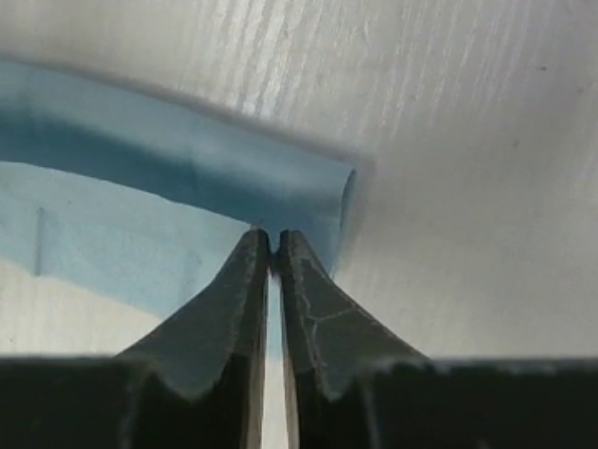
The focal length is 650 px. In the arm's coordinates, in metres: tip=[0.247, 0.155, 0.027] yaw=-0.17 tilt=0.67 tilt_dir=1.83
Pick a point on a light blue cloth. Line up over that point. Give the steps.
Light blue cloth: at (113, 191)
Going straight down, the gripper lands at: (290, 222)
Gap right in the picture ≈ -0.051 m
Gap up in the picture ≈ 0.002 m
Picture right, in the arm's axes = (cos(yaw), sin(yaw)) = (cos(-0.17), sin(-0.17)) = (0.986, -0.169)
Picture up, in the arm's axes = (-sin(yaw), cos(yaw)) = (0.169, 0.986)
Move = gap right · picture right + gap up · picture up = -0.051 · (0.986, -0.169) + 0.002 · (0.169, 0.986) = (-0.050, 0.011) m
Target = tip + move = (0.247, 0.155) + (-0.050, 0.011) = (0.197, 0.166) m
Length of the move = √((-0.050)² + 0.011²) = 0.051 m
Lined up before the move (within 0.02 m)? 0.051 ≥ 0.02, so no
